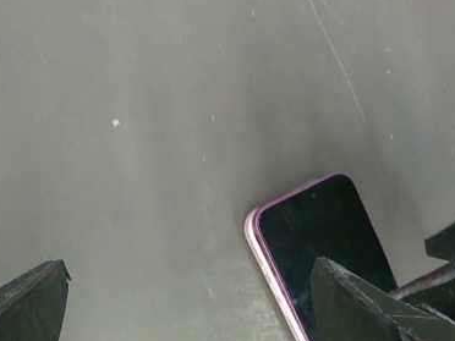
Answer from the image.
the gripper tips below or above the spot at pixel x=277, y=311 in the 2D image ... Above.
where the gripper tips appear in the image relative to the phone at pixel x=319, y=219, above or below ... Below.
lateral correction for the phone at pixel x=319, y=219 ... Right.
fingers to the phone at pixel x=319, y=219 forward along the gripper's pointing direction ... 4in.
